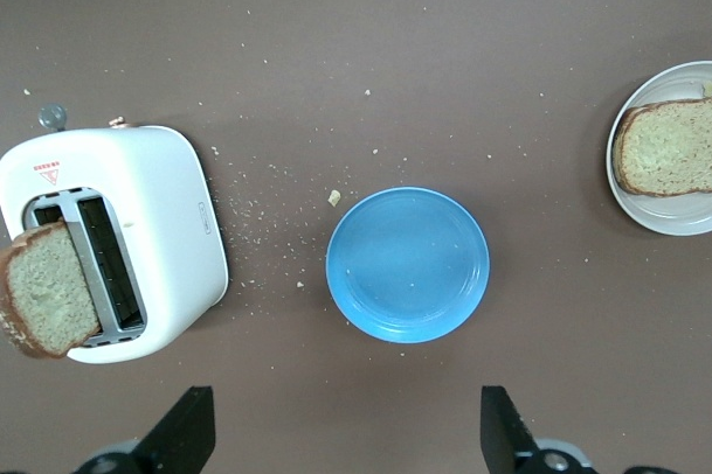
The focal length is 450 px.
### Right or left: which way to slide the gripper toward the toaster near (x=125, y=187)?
Confirmed: left.

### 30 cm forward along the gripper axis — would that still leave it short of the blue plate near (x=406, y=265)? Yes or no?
yes

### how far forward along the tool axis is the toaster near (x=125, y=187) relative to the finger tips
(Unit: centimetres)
About 24.2 cm along the axis.

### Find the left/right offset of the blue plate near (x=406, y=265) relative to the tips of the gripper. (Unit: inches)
About 1.8 in to the right.

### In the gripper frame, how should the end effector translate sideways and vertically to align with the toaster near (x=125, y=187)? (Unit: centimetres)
Move the gripper 21.4 cm to the left and 7.4 cm up.

